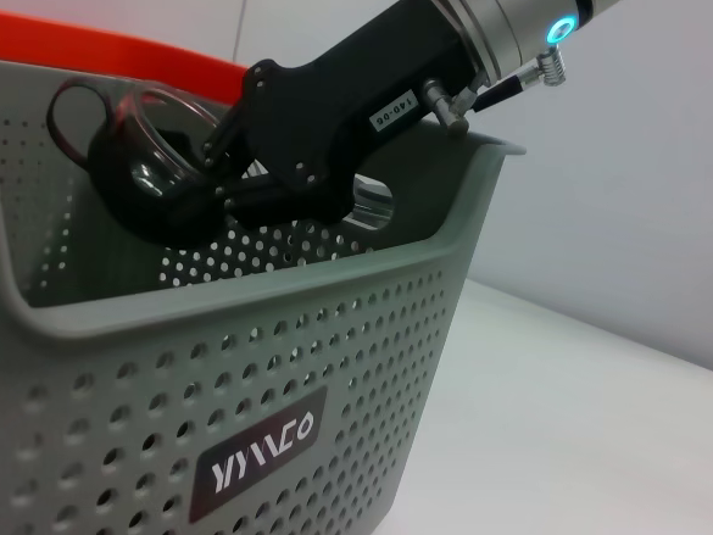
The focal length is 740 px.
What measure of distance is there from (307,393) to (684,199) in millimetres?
680

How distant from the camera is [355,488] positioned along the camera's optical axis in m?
0.286

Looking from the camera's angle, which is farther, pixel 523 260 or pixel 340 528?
pixel 523 260

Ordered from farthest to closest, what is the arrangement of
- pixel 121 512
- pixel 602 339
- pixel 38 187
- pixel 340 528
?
pixel 602 339 > pixel 38 187 > pixel 340 528 > pixel 121 512

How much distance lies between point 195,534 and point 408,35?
20.8cm

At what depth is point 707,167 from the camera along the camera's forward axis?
773 mm

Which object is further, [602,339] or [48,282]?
[602,339]

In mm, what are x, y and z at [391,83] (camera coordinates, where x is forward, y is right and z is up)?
(304, 14, 76)

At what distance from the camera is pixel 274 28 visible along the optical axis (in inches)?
30.14

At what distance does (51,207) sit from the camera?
1.375 ft

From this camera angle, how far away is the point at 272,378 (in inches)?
7.89

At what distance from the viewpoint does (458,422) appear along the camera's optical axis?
19.38 inches

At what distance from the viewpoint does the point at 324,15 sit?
29.01 inches

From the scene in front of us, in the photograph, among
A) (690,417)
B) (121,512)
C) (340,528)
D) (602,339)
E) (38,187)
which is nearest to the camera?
(121,512)

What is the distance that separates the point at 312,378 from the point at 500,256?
0.683m

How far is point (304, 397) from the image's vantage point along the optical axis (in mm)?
219

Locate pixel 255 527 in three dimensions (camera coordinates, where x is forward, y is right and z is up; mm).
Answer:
(220, -30, -76)

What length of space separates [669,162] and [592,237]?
0.110 metres

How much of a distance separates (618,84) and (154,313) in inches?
29.67

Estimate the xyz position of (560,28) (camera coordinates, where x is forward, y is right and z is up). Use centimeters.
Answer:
(30.8, 8.4, 9.9)

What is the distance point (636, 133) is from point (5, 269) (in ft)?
2.559

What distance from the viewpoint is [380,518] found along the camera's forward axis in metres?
0.343

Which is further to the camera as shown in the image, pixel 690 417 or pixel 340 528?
pixel 690 417
